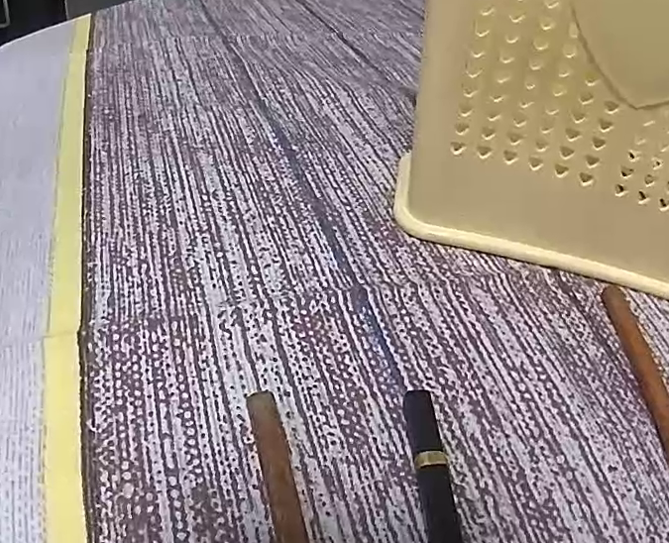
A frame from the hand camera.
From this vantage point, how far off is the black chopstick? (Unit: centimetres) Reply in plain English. It's 13.5 cm away.
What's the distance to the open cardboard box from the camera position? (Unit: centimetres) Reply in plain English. I can't find the open cardboard box in this picture.
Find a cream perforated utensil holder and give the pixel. (621, 87)
